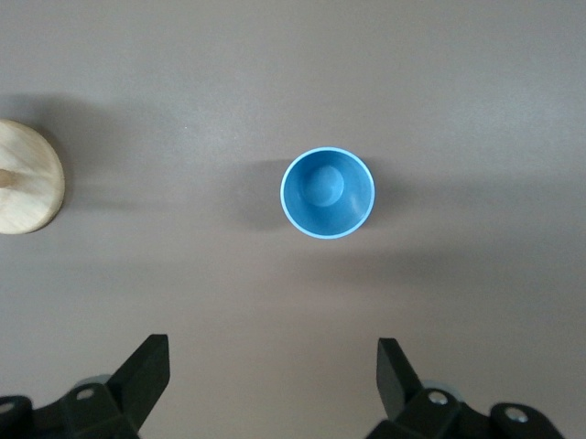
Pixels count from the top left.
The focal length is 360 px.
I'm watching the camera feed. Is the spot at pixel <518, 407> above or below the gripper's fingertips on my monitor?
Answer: below
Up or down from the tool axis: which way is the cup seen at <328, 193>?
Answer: up
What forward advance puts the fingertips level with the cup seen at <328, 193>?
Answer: 24.8 cm
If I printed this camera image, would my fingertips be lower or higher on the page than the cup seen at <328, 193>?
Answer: lower
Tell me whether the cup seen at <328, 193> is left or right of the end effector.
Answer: right
